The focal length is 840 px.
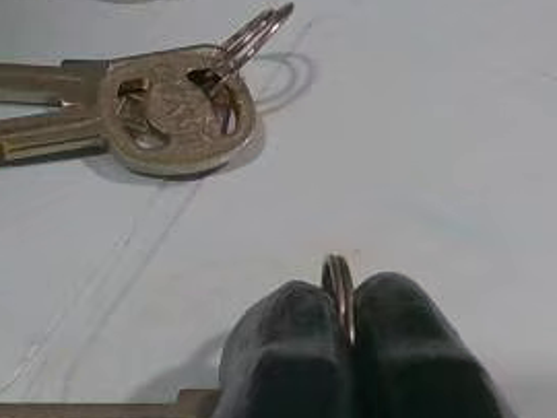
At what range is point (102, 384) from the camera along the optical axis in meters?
0.106

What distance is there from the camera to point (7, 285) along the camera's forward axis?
11.4cm

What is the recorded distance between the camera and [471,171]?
0.139m

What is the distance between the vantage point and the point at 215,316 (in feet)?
0.378

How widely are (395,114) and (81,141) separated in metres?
0.053

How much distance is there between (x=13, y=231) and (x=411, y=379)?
68 millimetres

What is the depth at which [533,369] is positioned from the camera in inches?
4.56

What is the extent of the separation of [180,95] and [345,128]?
28mm

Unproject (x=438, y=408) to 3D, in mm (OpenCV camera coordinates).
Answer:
(14, 17, 70)

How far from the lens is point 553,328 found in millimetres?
120

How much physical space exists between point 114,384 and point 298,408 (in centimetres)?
3.9

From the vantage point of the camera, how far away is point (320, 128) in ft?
0.461

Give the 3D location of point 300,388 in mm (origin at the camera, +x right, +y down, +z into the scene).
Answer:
(2, 17, 79)

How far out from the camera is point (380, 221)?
129 mm

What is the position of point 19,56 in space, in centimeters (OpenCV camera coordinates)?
(-4.2, -2.4, 13.6)

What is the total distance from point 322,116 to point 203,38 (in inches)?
1.00

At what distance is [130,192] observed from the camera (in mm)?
128

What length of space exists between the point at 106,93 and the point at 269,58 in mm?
30
